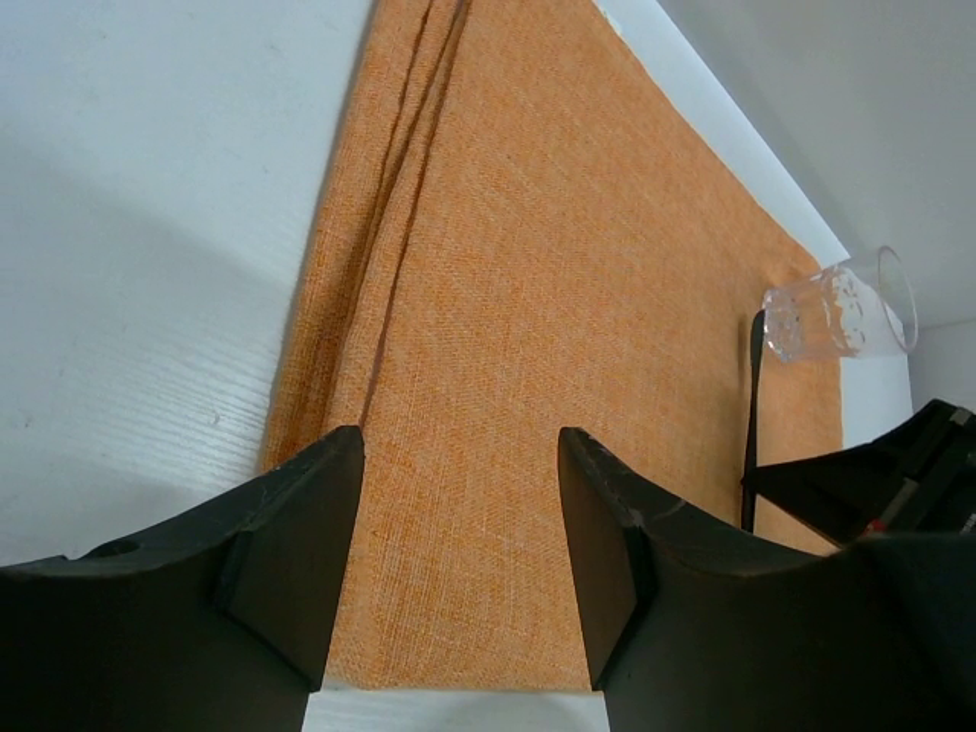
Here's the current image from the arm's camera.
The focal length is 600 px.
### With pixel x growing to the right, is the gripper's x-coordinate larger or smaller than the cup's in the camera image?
Smaller.

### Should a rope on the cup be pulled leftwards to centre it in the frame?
Yes.

